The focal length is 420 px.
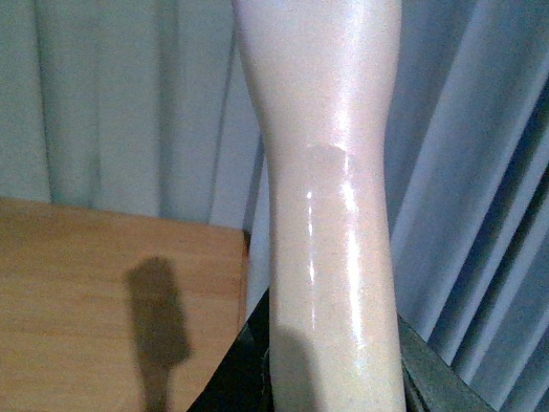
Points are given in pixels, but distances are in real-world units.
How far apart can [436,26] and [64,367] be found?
658 mm

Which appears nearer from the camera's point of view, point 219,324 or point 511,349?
point 219,324

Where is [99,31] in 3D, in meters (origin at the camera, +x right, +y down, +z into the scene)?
(-0.262, -0.260, 0.624)

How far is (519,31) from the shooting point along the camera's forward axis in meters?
0.588

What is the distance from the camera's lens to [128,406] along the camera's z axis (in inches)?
17.12

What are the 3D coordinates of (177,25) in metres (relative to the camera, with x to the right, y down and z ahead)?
(-0.145, -0.271, 0.627)

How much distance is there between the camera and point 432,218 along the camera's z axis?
0.729 metres

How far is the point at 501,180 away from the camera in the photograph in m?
0.679

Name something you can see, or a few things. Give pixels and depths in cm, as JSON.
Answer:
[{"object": "table", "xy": [65, 305], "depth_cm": 55.2}, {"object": "hand brush", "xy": [326, 137], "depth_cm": 7.6}]

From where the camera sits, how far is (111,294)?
0.586m

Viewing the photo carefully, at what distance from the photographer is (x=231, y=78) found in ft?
2.146

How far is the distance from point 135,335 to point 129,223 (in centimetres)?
27.5

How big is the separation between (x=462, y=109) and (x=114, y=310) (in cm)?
58.7

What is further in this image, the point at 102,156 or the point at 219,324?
the point at 102,156

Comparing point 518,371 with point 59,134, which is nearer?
point 59,134

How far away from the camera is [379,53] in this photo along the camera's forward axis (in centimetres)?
8.2

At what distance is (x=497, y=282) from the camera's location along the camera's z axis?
0.783 m
